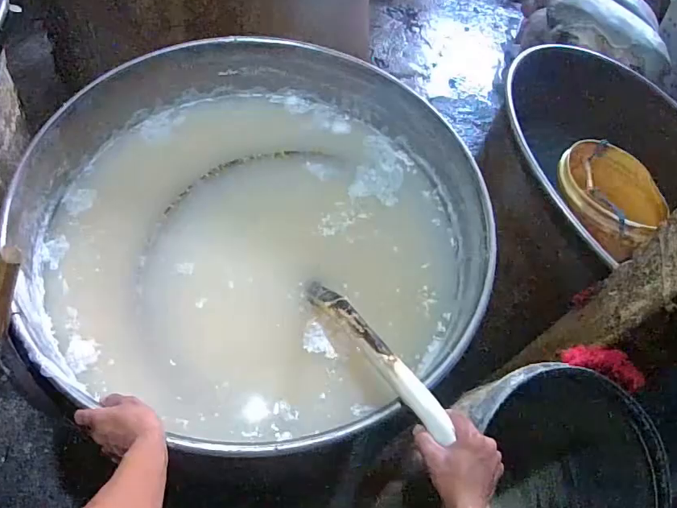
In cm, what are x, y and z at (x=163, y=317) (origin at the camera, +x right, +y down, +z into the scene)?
(-28.6, 10.1, 77.2)

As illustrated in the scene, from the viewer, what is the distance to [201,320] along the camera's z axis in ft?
2.554

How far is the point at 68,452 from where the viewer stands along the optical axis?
1206mm

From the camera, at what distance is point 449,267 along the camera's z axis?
0.872 meters

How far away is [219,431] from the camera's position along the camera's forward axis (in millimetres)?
680

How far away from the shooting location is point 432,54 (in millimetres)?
2293

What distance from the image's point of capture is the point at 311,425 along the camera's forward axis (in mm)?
698

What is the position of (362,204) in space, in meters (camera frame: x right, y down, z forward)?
(0.045, -0.091, 0.921)

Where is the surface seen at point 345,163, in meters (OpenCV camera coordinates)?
(0.017, -0.176, 0.965)

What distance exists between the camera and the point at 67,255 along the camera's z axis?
802mm

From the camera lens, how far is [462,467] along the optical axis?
1.627 feet

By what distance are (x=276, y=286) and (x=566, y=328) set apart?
56.7 centimetres

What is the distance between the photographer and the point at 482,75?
224.8 centimetres
